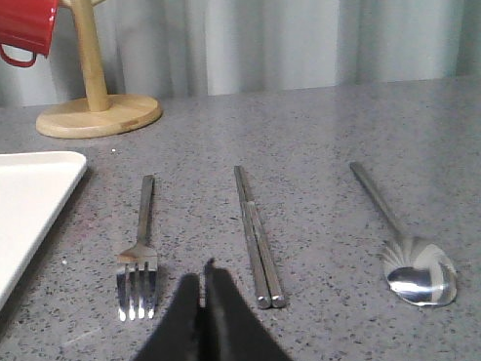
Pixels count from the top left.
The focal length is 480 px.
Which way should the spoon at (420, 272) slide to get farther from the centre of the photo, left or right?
Right.

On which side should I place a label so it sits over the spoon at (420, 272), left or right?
Right.

